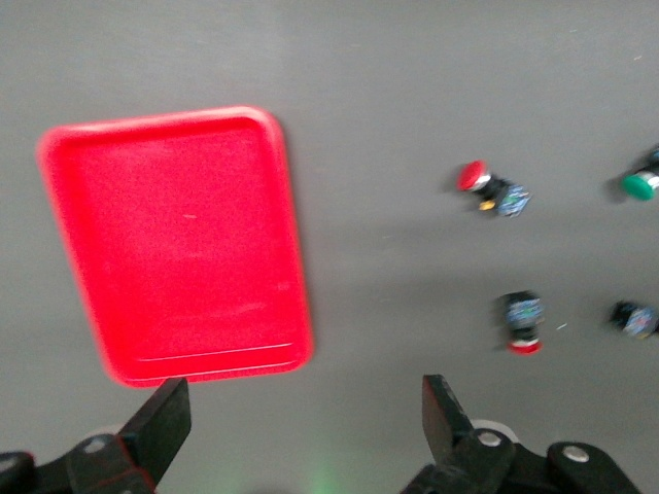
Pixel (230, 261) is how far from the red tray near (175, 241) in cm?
7.1 cm

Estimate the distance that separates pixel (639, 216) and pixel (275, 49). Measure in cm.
49.5 cm

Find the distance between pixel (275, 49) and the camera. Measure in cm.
43.6 cm

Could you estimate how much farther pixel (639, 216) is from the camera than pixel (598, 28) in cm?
6.6 cm

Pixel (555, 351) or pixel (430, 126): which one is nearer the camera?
pixel (430, 126)

